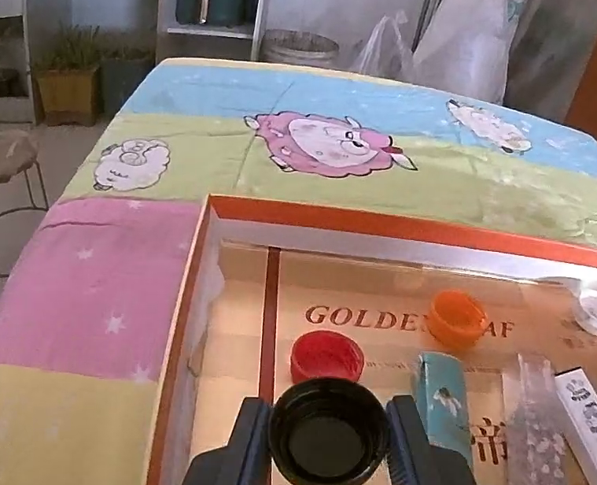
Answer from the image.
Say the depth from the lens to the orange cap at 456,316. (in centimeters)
23 cm

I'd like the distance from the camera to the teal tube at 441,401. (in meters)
0.18 m

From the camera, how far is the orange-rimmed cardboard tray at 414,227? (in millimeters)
253 mm

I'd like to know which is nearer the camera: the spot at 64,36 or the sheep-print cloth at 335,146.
the sheep-print cloth at 335,146

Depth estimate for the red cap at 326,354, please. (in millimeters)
199 mm

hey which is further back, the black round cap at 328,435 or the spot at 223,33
the spot at 223,33

